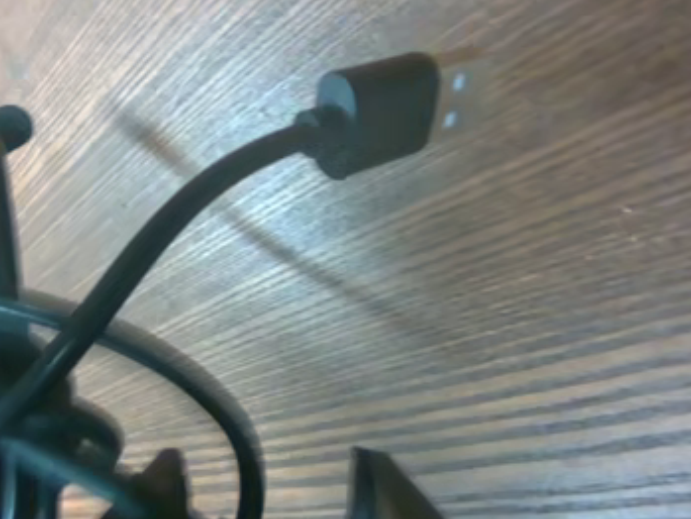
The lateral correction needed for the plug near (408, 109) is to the right.
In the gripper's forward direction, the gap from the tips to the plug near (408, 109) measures 7.0 cm.
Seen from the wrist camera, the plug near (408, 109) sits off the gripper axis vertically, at 3.9 cm up.
